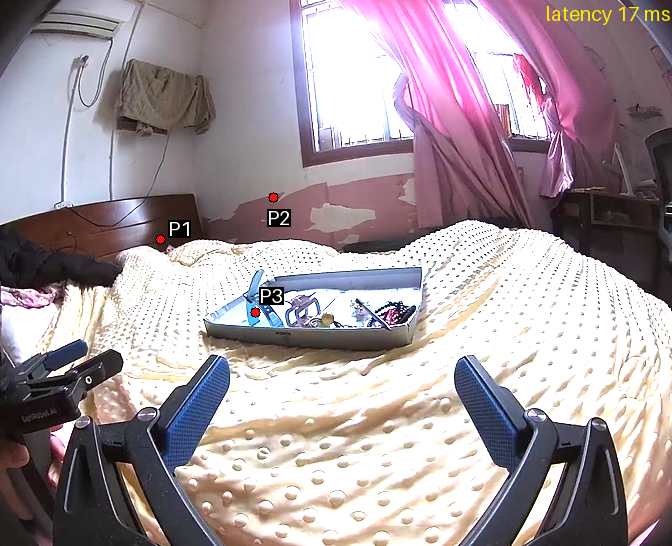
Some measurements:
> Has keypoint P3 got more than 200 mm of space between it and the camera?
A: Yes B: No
A
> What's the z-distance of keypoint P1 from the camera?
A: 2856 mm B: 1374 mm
B
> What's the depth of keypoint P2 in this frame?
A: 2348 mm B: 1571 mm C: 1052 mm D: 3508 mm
B
